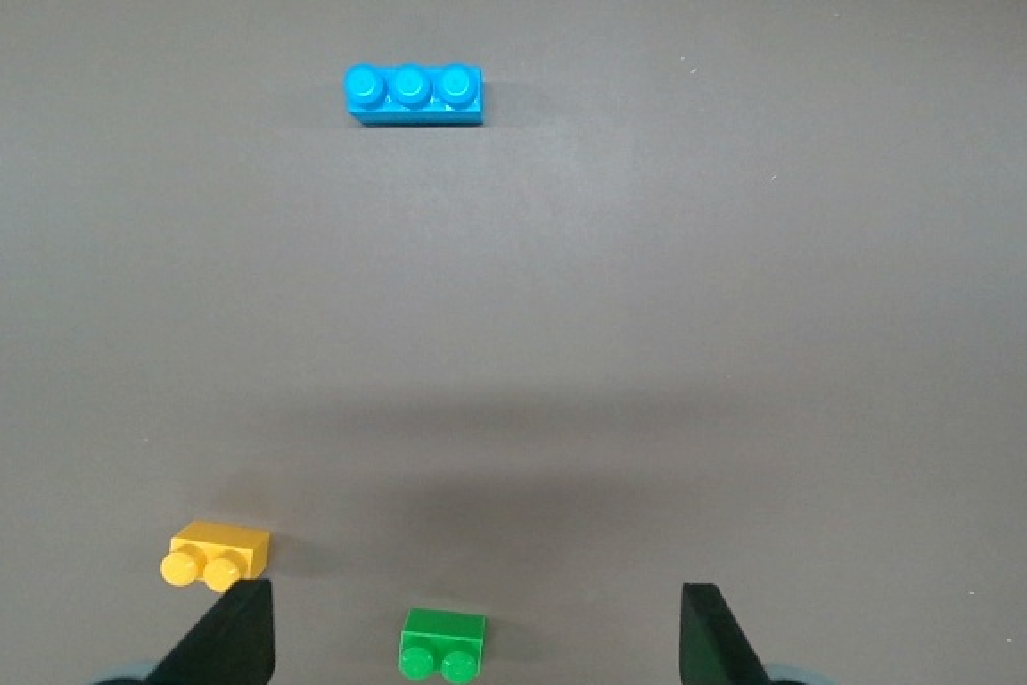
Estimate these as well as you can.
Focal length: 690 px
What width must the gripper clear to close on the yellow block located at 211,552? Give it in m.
around 0.070 m
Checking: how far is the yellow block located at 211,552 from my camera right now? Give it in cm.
around 51.8 cm
